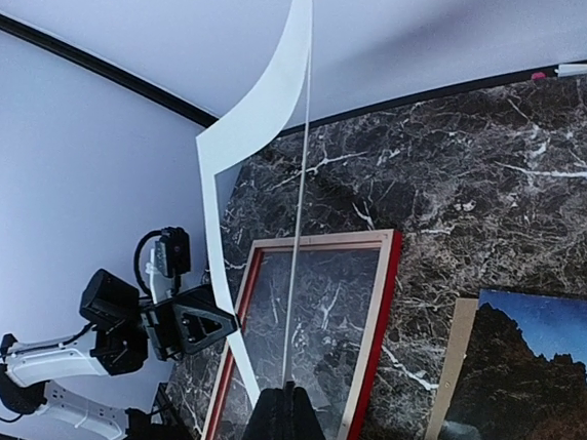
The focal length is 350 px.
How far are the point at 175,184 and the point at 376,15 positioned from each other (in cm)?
65.6

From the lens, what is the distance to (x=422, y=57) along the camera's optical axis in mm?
434

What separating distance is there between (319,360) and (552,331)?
1.005 feet

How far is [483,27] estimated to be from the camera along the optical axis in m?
0.33

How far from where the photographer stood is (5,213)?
62.9cm

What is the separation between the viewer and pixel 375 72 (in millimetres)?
506

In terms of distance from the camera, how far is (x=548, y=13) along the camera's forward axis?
0.878 ft

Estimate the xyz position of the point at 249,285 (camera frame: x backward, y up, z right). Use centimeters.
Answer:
(-66.0, -12.5, -8.3)

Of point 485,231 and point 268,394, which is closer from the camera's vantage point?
point 268,394

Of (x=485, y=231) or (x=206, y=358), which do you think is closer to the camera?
(x=485, y=231)

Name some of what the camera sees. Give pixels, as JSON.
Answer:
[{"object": "mat", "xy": [261, 110]}]

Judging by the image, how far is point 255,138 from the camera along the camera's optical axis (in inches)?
10.85

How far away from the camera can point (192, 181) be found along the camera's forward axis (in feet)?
2.95

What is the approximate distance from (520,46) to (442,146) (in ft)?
0.56

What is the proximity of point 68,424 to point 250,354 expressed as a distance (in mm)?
612

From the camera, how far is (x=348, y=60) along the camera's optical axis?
500 mm

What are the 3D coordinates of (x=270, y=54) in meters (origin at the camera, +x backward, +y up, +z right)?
(-0.552, 0.281, -0.038)
